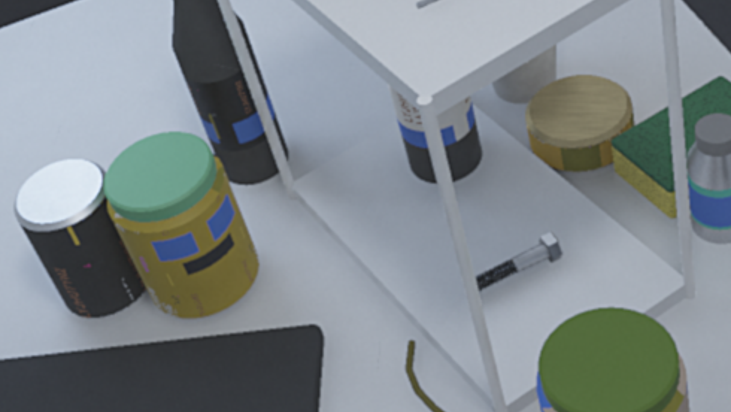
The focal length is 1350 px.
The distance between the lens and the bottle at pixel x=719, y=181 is 0.93 meters.
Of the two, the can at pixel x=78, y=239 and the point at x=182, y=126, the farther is the point at x=182, y=126.
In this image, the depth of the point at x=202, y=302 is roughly 1.02 meters.
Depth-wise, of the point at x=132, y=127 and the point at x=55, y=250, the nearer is the point at x=55, y=250.
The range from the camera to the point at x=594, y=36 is 1.17 meters.
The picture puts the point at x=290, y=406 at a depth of 0.95 meters.
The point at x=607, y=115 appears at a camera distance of 1.05 meters.
